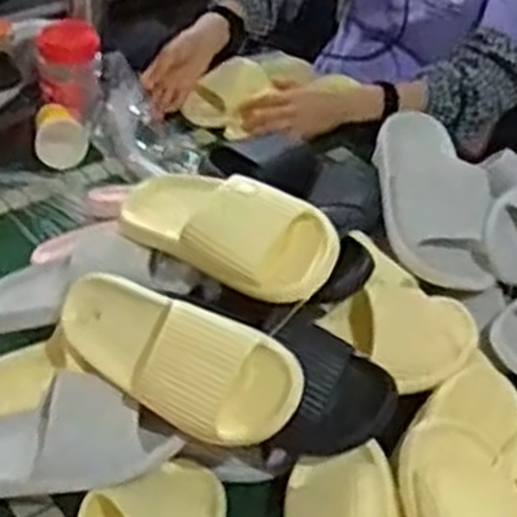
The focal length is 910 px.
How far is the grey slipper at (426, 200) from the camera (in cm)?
108.5
